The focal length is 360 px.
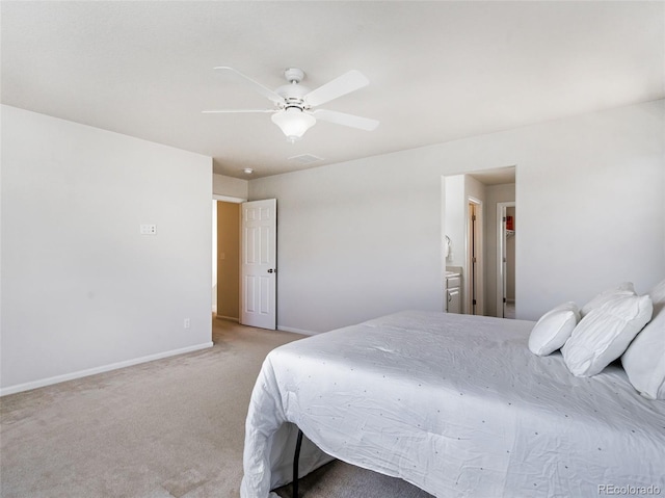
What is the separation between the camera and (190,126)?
356cm

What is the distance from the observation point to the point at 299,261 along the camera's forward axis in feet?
17.9

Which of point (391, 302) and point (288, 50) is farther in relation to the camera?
point (391, 302)

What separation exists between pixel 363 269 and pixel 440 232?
3.78 feet

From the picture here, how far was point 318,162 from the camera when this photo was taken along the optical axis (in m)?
5.00

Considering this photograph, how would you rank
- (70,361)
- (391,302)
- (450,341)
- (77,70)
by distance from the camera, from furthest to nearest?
(391,302)
(70,361)
(77,70)
(450,341)

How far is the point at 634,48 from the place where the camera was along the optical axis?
2236 millimetres

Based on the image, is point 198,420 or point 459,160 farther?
point 459,160

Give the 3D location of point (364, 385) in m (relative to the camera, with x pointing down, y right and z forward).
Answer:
(0.59, 0.14, 1.54)

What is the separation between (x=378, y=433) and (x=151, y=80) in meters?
2.75

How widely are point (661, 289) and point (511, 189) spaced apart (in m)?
4.88

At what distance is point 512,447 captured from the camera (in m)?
1.20

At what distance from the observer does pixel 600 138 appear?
3.23 meters

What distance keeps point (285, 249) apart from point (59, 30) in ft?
12.8

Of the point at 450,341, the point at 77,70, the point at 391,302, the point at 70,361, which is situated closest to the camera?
the point at 450,341

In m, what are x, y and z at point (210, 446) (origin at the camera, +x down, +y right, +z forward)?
(1.23, -0.76, 2.24)

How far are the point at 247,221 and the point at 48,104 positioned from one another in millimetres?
3232

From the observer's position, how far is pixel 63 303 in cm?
341

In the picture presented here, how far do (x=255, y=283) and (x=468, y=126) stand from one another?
3.99m

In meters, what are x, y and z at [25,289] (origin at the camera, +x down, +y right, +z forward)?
(0.36, -2.73, 3.18)

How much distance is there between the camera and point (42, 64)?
241 cm

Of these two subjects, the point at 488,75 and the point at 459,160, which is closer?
the point at 488,75

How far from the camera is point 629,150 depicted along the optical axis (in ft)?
10.2
